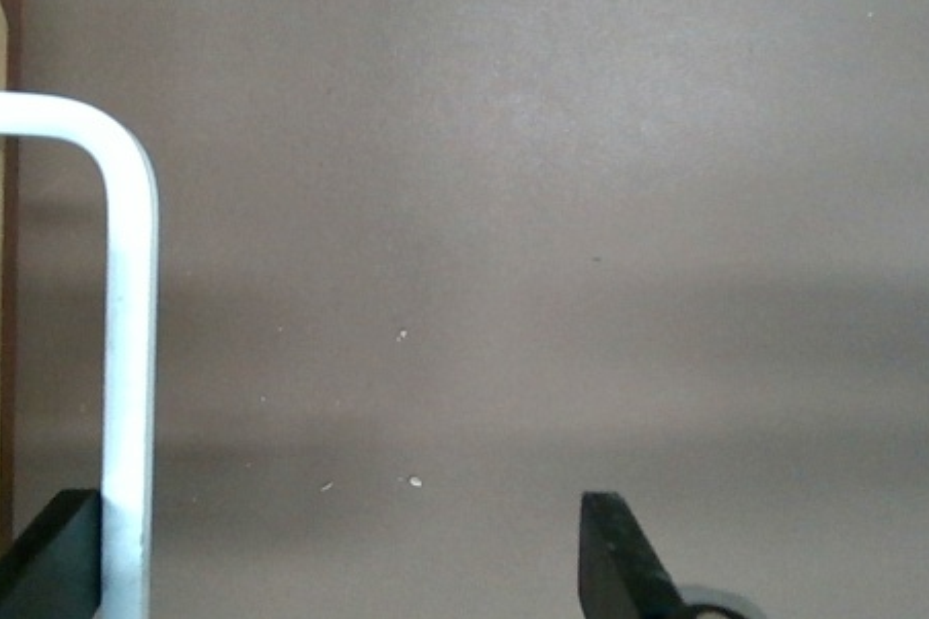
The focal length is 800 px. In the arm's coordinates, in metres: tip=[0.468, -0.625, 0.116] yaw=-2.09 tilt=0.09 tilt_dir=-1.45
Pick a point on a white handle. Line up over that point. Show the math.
White handle: pixel (11, 114)
Going straight down, the gripper lands at: (341, 396)
Error right in the image ≈ -0.059 m
Error up in the image ≈ 0.086 m
Image right, in the arm's axes = (cos(yaw), sin(yaw)) = (cos(-2.09), sin(-2.09)) = (-0.496, -0.868)
Image up, in the arm's axes = (-sin(yaw), cos(yaw)) = (0.868, -0.496)
Move = error right * image right + error up * image up = -0.059 * (-0.496, -0.868) + 0.086 * (0.868, -0.496) = (0.104, 0.009) m
New position = tip + move = (0.468, -0.625) + (0.104, 0.009) = (0.572, -0.616) m
Distance to move = sqrt(0.104^2 + 0.009^2) = 0.104 m
Already lined up (within 0.02 m)? 0.104 >= 0.02, so no
